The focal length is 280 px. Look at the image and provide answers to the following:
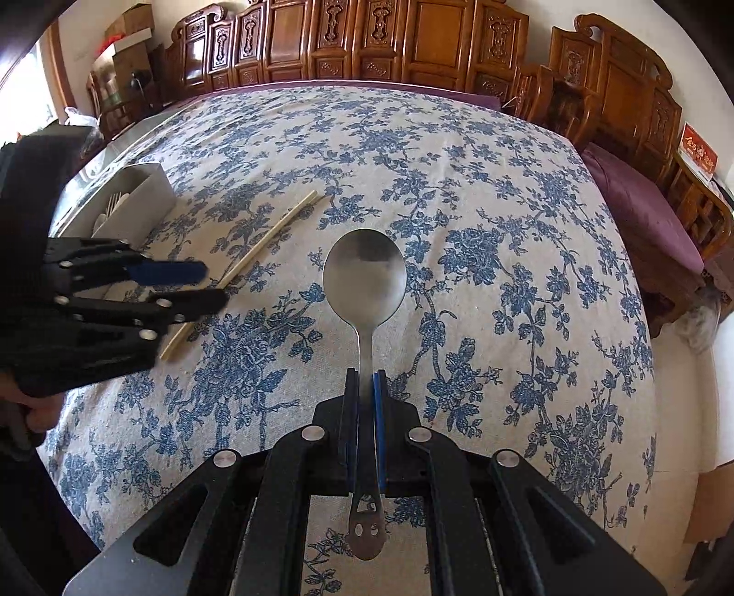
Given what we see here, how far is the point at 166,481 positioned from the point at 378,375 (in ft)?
0.496

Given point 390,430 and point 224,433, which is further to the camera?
point 224,433

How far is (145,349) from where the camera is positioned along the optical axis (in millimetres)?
92

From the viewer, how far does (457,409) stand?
0.147m

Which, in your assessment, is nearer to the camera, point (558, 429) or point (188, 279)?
point (558, 429)

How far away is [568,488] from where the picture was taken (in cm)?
11.3

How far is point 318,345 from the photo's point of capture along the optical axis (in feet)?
0.554

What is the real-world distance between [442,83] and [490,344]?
1172mm

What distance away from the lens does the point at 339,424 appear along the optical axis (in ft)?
0.284

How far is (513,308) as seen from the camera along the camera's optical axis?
0.181 meters

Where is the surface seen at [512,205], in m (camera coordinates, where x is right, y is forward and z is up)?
(0.149, 0.245, 0.106)

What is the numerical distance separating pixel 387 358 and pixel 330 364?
0.112 feet

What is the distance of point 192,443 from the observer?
0.133 metres

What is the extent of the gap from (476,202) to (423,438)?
9.29 inches

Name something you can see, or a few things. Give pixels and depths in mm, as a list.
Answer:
- metal spoon [364, 274]: 142 mm

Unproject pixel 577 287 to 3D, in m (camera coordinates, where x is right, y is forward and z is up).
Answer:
(0.182, 0.191, 0.019)

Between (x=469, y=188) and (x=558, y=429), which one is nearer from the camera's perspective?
(x=558, y=429)

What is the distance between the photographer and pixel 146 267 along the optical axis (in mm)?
143
